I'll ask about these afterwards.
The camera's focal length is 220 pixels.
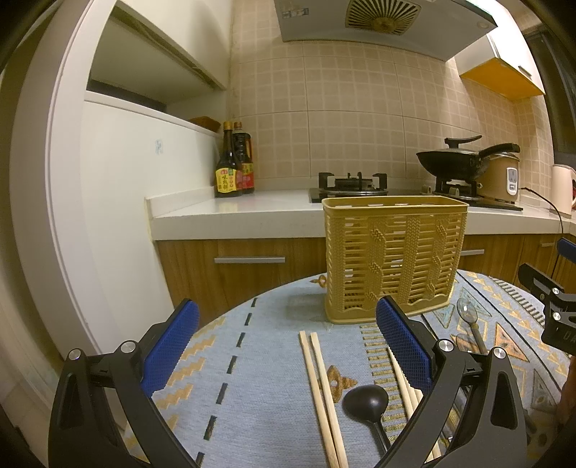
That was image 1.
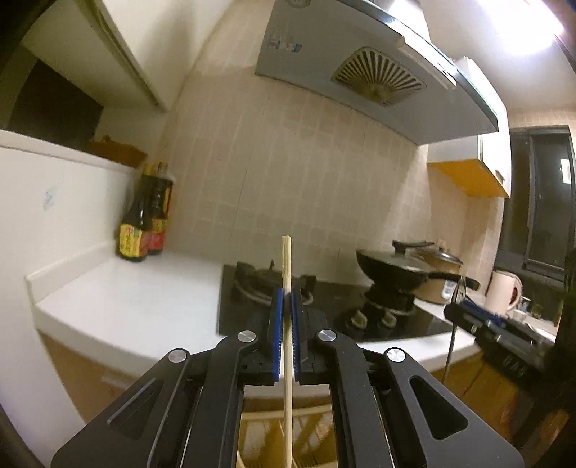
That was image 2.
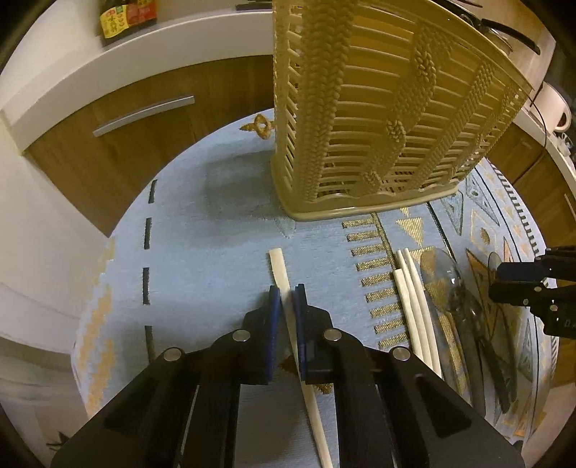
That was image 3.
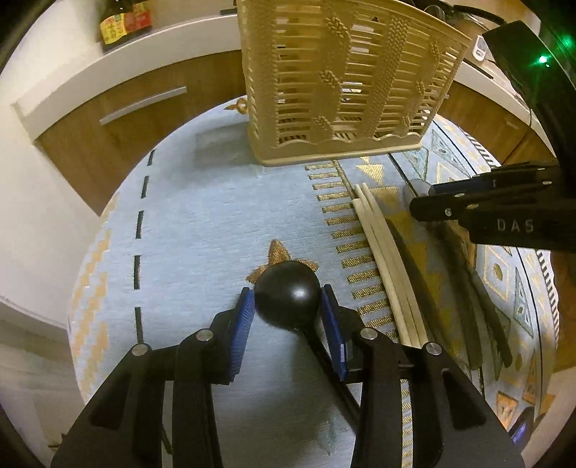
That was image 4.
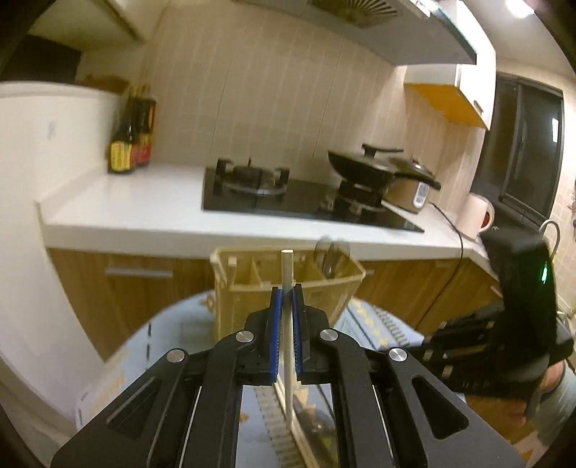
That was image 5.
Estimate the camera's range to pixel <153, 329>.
The camera is 10.9 inches from pixel <153, 329>.
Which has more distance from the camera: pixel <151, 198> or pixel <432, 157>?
The farther one is pixel <432, 157>.
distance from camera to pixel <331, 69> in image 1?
I'd estimate 31.0 inches.
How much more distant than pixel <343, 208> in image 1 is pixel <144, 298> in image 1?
Pixel <144, 298> in image 1 is 6.9 inches farther back.
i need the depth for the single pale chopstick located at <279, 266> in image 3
The camera is 5.5 inches from the single pale chopstick located at <279, 266> in image 3.
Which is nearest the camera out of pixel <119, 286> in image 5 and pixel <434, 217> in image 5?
That would be pixel <119, 286> in image 5.
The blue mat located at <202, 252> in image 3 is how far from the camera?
5.7 inches.
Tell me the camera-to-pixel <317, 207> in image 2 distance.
The depth is 34.8 inches.
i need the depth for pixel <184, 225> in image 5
13.7 inches or so.
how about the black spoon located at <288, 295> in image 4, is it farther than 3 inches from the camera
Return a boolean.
true
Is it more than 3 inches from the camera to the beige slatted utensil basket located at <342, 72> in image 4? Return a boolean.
true
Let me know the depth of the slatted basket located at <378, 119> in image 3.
Depth: 3.3 inches.
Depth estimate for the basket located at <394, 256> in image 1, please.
The basket located at <394, 256> in image 1 sits about 8.9 inches away.
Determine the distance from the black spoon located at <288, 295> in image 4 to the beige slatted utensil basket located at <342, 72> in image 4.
Looks like 5.6 inches.
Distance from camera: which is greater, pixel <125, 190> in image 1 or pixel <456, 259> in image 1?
Pixel <125, 190> in image 1 is the farther one.
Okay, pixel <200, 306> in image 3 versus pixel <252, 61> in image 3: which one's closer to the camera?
I'd say pixel <200, 306> in image 3.
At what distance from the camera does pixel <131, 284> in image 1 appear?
That's 14.0 inches.
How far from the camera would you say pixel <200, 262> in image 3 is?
It's roughly 5.5 inches from the lens.
